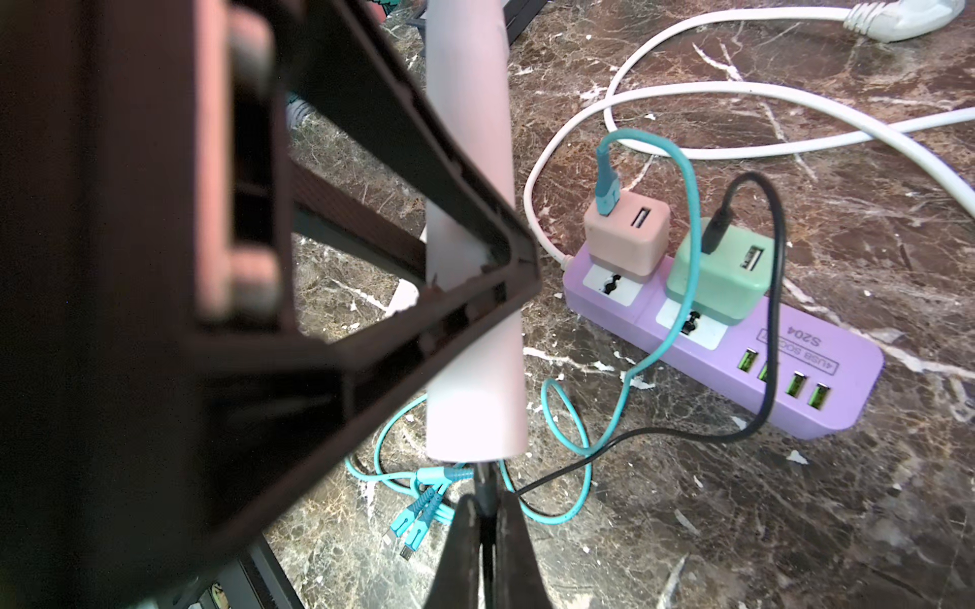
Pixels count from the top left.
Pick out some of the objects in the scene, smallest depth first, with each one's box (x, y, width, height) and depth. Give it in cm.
green USB charger: [666, 217, 108, 108]; 15.4 cm
purple power strip: [563, 245, 321, 194]; 16.7 cm

